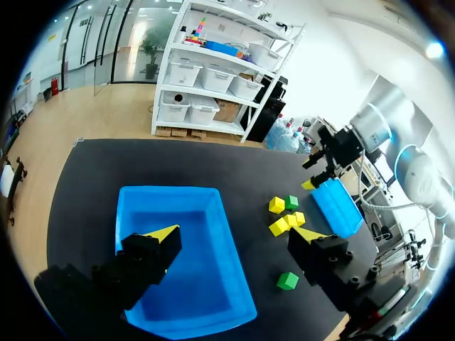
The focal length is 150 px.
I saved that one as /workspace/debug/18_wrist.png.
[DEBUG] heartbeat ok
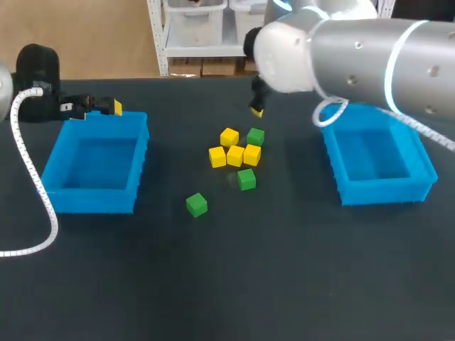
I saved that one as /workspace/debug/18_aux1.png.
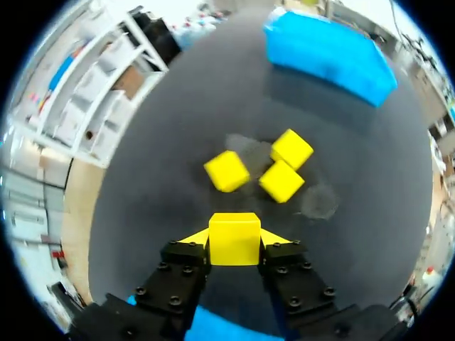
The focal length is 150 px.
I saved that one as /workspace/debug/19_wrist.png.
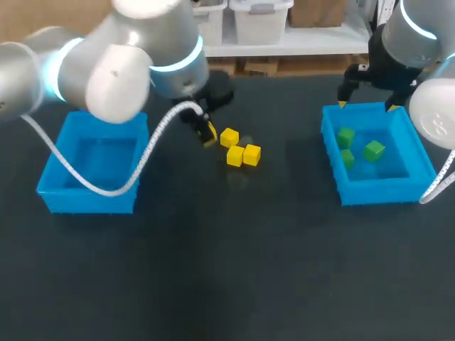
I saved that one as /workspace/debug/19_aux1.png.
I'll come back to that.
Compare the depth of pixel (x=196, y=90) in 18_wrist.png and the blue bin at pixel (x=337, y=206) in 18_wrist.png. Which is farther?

Pixel (x=196, y=90) in 18_wrist.png.

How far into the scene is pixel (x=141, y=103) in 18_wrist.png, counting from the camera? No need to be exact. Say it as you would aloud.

Sixty-four inches.

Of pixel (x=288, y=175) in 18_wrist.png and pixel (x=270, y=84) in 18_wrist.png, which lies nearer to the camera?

Pixel (x=288, y=175) in 18_wrist.png.

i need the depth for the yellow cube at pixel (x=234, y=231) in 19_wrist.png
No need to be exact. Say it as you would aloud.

Four inches.

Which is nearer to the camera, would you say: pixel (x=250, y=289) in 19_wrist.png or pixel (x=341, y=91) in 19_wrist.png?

Pixel (x=250, y=289) in 19_wrist.png.

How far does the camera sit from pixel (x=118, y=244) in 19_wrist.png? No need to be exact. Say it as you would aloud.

Seven inches.

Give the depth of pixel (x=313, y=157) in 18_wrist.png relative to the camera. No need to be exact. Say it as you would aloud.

Sixteen inches.

